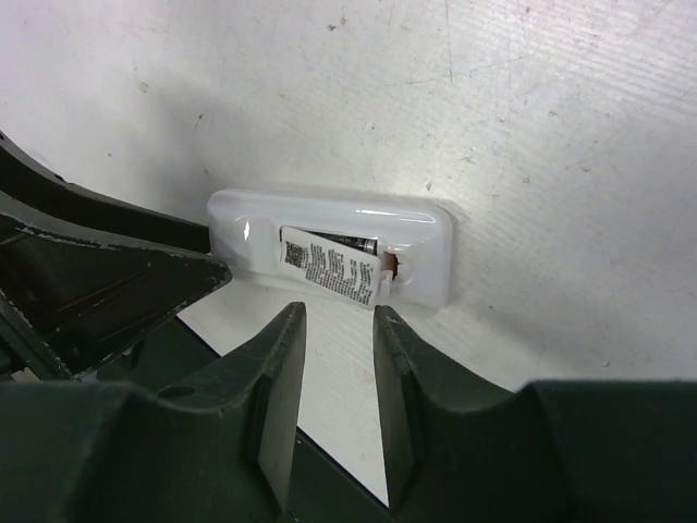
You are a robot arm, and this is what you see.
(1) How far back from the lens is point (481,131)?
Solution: Depth: 16.8 centimeters.
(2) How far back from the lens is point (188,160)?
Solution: Depth: 26.0 centimeters.
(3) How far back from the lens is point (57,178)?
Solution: Depth: 21.5 centimeters.
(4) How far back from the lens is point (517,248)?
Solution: Depth: 17.2 centimeters.
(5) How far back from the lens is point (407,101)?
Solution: Depth: 18.0 centimeters.
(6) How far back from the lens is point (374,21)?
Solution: Depth: 17.9 centimeters.
